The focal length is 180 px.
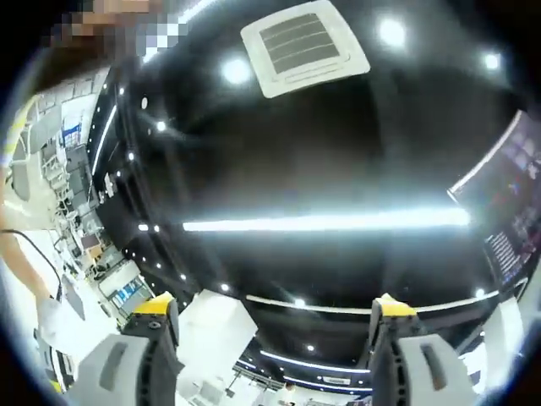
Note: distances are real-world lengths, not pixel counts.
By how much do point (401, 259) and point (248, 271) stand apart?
2.455m

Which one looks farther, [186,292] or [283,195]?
[186,292]

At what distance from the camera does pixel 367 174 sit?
1624 millimetres

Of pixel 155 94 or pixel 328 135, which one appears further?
pixel 155 94

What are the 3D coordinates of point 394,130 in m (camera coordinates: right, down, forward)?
(1.208, -0.838, 1.309)

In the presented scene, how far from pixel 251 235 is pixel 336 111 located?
2008mm

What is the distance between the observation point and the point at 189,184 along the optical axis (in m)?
2.617

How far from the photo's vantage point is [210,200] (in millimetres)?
2587

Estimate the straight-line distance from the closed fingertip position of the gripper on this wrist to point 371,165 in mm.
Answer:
1842

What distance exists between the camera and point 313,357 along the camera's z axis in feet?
11.552

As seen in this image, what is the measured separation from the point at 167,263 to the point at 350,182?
14.682 feet

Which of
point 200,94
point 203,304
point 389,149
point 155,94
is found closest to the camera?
point 389,149

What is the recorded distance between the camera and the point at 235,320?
9.668ft

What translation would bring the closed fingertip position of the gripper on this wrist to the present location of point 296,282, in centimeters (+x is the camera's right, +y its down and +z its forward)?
(37.4, 101.9, 257.6)

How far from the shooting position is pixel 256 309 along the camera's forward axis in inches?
133.90

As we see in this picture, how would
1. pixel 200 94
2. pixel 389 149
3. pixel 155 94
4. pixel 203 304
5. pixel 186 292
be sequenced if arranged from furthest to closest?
pixel 186 292, pixel 203 304, pixel 155 94, pixel 200 94, pixel 389 149

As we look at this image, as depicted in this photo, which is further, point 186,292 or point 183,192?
point 186,292

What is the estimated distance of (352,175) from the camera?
1.692 m

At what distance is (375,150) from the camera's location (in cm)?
148.5

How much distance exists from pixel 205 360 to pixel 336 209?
308.3 centimetres

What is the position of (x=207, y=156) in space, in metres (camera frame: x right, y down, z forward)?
(-0.902, -0.825, 2.270)

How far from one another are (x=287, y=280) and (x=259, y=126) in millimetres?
2293

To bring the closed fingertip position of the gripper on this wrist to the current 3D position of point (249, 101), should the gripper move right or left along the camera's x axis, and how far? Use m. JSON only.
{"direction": "left", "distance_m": 0.268}

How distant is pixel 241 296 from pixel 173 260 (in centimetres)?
197.8

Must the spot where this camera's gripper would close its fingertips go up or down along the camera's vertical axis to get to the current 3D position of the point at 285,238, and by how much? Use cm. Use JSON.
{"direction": "down", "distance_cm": 27.2}

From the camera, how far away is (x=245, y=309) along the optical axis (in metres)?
3.248

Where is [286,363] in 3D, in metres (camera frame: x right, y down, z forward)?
(0.428, 4.566, 4.073)
